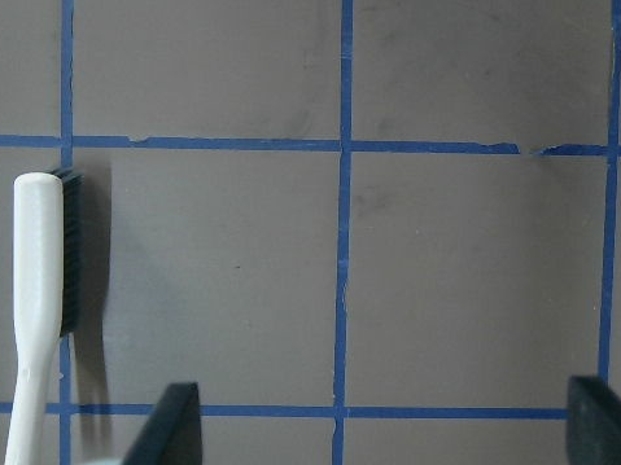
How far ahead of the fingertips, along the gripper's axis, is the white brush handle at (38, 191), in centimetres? 31.4
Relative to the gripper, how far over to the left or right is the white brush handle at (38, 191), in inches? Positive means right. -9.7
